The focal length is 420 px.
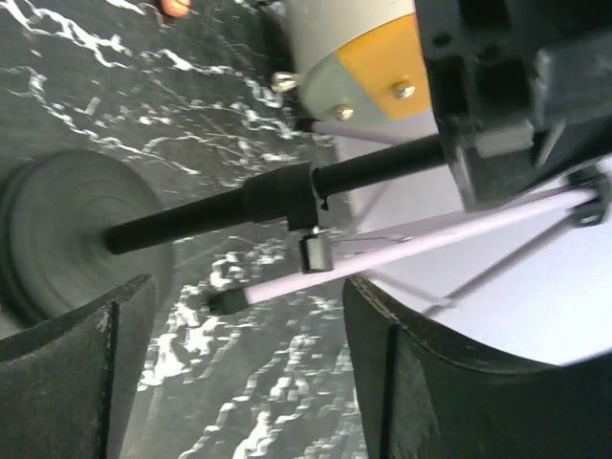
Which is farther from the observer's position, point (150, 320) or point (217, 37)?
point (217, 37)

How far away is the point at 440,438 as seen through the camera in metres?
0.070

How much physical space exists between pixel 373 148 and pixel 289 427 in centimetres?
44.8

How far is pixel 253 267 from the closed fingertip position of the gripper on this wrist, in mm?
236

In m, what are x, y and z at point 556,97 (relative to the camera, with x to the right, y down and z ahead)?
(0.046, -0.024, 0.080)

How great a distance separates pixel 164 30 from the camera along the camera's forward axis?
0.341 m

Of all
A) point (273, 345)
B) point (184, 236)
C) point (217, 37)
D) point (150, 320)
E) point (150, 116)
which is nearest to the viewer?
point (150, 320)

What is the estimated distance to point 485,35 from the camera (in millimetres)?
81

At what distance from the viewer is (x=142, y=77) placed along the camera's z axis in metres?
0.303

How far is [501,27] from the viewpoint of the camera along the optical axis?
79mm

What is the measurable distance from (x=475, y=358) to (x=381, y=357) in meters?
0.033

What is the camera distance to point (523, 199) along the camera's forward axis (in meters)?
0.350

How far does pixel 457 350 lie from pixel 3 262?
19.5 cm

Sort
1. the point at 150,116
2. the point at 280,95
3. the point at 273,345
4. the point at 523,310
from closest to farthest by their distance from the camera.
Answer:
the point at 150,116, the point at 273,345, the point at 280,95, the point at 523,310

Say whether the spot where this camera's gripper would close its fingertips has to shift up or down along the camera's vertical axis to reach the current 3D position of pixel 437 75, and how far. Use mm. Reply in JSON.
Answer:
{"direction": "up", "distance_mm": 53}

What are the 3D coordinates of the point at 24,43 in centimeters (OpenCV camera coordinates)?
(-16.0, -10.6, 22.1)

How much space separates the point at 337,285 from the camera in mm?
547

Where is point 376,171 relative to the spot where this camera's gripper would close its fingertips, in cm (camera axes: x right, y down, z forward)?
(4.6, -4.0, 0.6)

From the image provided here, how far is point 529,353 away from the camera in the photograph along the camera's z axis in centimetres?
63.8

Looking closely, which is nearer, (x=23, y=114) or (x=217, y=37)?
(x=23, y=114)

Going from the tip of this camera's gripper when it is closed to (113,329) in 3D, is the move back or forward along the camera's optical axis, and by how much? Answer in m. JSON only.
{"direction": "back", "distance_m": 0.045}

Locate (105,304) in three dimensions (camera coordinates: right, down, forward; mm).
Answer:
(-52, 20, 103)

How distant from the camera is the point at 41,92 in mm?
224

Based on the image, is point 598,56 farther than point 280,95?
No

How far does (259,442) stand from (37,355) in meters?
0.300

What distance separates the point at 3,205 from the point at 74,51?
0.122 metres

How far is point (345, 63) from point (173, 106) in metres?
0.205
